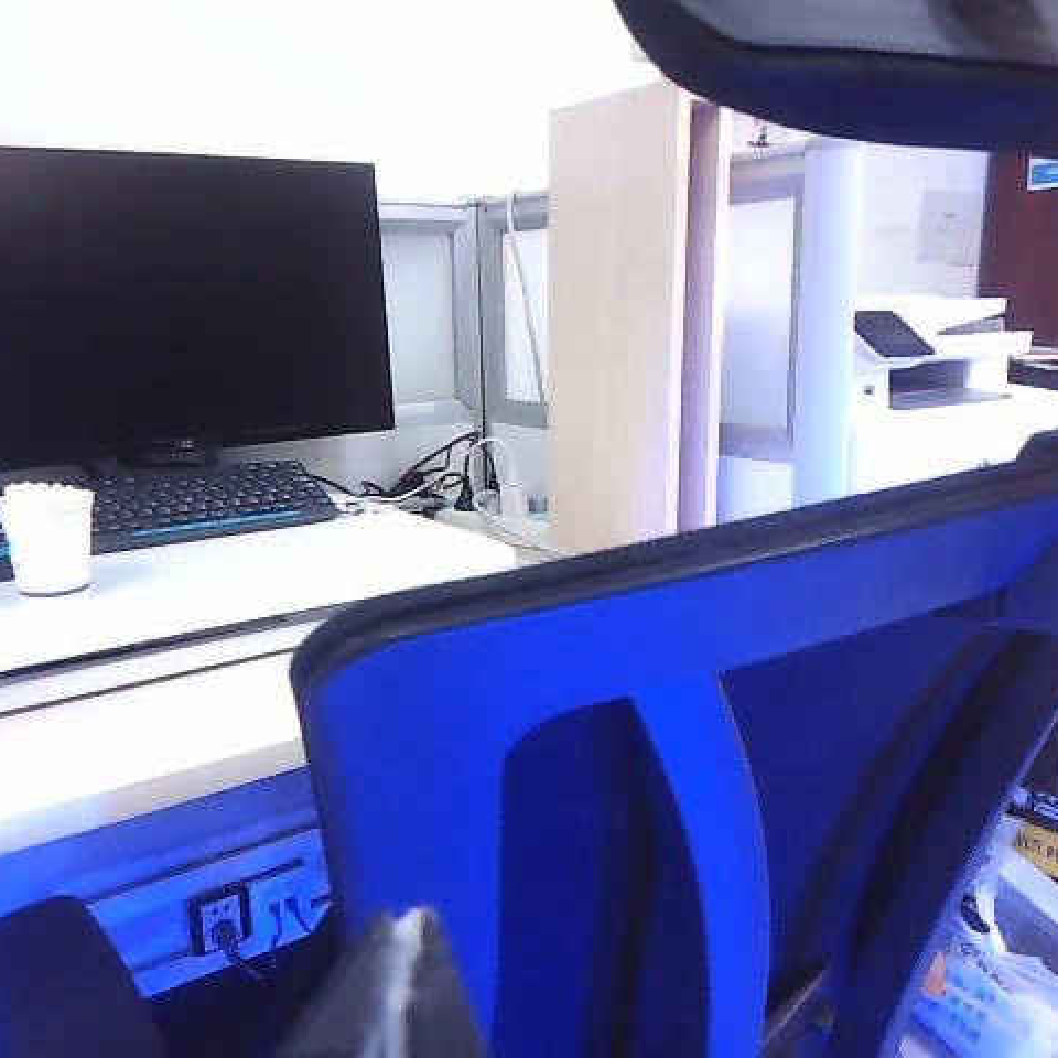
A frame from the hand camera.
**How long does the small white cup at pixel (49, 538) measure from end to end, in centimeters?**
10.0 centimeters

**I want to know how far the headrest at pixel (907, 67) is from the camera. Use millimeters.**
293 millimeters

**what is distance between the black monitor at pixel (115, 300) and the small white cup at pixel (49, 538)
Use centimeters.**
38.8 centimeters

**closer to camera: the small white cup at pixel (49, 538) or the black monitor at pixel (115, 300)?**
The small white cup

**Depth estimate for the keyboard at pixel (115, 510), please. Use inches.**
44.0 inches

